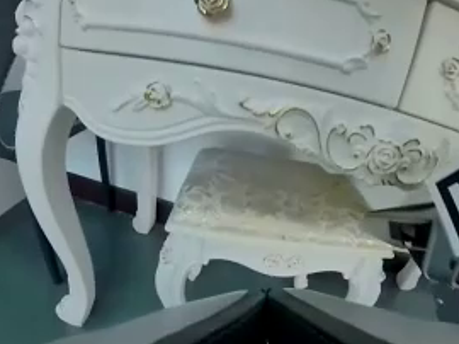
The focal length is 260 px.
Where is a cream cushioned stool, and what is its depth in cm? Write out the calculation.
Position in the image: (286, 218)
Edge pixels: (166, 227), (364, 225)
Span in the image = sqrt((364 - 166)^2 + (227 - 225)^2) = 198 px
Physical span: about 29.7 cm
Depth = focal length * physical span / span in the image = 260 * 29.7 / 198 = 39.0 cm
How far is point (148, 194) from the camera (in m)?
0.753
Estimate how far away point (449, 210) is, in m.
0.160
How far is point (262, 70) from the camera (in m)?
0.244
